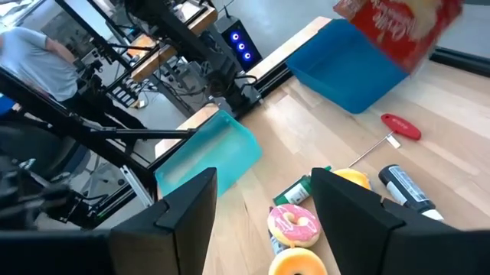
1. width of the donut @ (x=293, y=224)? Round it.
approximately 8 centimeters
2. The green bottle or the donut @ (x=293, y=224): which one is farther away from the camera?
the green bottle
